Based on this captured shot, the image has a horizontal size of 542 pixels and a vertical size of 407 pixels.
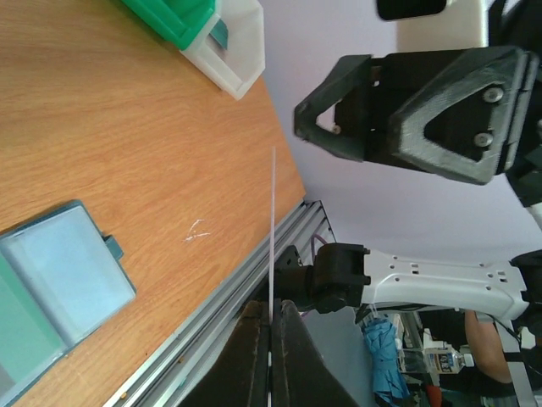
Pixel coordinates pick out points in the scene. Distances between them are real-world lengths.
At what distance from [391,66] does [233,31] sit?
1.534 feet

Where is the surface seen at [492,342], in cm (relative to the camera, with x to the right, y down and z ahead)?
(74.4, 47.1, 108.9)

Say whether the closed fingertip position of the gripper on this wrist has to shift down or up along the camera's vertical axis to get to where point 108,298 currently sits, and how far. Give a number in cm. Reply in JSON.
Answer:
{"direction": "down", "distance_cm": 4.9}

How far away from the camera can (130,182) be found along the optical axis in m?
0.353

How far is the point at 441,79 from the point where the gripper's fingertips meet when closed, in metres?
0.126

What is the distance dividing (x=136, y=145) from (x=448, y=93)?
1.059ft

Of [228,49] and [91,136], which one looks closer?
[91,136]

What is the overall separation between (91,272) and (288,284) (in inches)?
11.41

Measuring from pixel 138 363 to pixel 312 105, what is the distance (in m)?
0.286

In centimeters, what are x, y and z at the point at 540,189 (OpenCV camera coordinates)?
(21.2, -0.9, 25.5)

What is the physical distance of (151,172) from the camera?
14.92 inches

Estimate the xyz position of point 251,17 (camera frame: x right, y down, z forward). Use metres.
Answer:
(-0.028, -0.318, 0.571)

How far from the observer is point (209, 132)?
49.3cm

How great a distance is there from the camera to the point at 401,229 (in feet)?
2.424

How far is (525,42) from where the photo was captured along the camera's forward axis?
0.210 meters

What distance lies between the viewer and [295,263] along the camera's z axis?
0.598m

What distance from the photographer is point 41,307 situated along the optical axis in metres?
0.245

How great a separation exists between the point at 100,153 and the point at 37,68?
8.9cm

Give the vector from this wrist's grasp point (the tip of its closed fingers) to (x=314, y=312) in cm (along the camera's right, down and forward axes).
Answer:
(8.8, 17.9, 53.7)

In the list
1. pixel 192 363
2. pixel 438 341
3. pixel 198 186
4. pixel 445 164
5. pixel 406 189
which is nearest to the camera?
pixel 445 164

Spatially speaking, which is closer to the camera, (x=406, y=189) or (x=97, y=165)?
(x=97, y=165)

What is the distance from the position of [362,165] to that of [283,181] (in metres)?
0.187

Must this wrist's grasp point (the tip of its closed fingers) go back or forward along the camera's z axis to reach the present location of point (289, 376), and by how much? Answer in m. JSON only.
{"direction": "back", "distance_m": 0.039}

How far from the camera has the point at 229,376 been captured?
5.7 cm

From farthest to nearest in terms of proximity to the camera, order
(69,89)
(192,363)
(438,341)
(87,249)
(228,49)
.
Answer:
(438,341) > (228,49) > (192,363) > (69,89) > (87,249)

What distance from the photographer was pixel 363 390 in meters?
0.730

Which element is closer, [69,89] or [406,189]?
[69,89]
